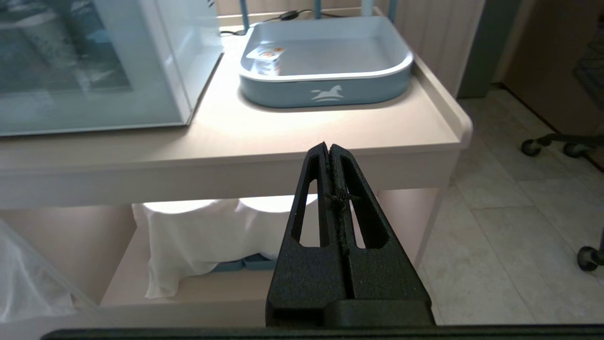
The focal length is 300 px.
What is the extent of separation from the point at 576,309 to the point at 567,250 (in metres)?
0.261

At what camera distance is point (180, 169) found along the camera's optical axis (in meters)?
0.480

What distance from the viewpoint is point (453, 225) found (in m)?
1.402

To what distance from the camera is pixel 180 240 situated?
76.6 centimetres

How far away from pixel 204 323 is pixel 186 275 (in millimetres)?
157

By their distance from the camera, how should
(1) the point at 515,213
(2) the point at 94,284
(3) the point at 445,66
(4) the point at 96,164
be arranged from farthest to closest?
(1) the point at 515,213, (3) the point at 445,66, (2) the point at 94,284, (4) the point at 96,164

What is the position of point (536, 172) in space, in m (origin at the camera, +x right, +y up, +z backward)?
(1.242, -0.007, -1.602)

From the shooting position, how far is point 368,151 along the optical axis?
460 millimetres

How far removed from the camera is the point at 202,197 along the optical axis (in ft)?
1.726

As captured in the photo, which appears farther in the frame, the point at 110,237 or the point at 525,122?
the point at 525,122

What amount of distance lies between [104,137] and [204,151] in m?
0.190

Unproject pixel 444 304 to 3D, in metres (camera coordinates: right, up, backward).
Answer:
(0.547, -0.511, -1.166)

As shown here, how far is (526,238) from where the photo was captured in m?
1.348

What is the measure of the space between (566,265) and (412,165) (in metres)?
1.277

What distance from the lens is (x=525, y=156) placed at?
66.32 inches

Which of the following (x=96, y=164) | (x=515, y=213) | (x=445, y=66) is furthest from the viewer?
(x=515, y=213)

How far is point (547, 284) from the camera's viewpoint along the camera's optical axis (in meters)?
1.208

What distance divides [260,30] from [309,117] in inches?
15.51

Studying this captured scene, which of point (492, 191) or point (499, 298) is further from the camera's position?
point (492, 191)

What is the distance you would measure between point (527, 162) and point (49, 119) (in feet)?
6.588

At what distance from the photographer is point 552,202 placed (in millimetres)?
1474

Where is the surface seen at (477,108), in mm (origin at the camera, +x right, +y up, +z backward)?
(1152, 410, -1995)

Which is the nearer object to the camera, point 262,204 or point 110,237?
point 262,204
